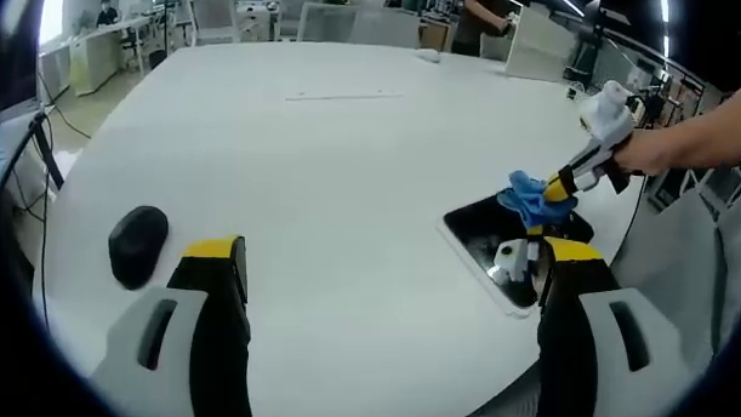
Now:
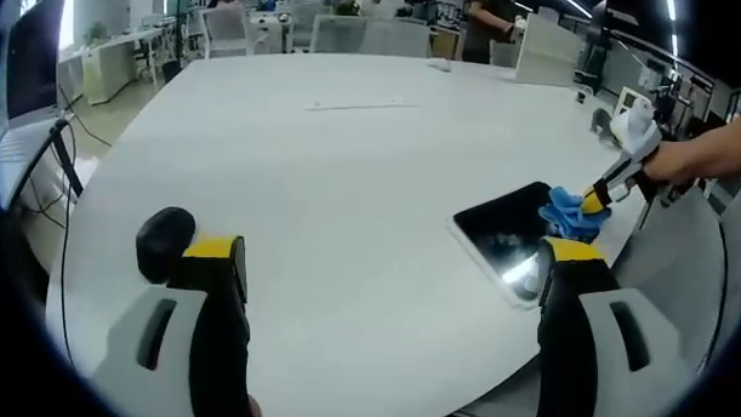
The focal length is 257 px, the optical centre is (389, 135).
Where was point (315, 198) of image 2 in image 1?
[297, 194]
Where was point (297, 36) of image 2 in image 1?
[285, 25]
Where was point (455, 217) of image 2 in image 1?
[445, 217]
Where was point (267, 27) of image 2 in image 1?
[255, 15]
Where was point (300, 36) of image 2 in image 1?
[287, 25]
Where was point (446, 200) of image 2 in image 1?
[436, 198]
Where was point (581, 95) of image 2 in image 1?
[572, 91]
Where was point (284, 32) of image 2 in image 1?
[272, 20]
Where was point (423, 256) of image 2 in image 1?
[412, 259]
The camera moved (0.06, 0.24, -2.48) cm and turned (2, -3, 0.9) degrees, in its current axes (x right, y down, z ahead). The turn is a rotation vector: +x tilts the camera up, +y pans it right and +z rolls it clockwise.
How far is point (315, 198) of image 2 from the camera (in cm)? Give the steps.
Match in image 1: (297, 194)
Lens distortion: small
Without the rotation = (297, 194) rotated by (-2, 3, -0.9) degrees = (312, 204)
Parallax in y = 204 - 198 = 6 px, too small to triangulate
Depth ≈ 34.8 cm
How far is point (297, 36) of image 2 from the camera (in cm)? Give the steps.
Match in image 1: (285, 25)
Lens distortion: too large to triangulate
Depth ≈ 277.6 cm
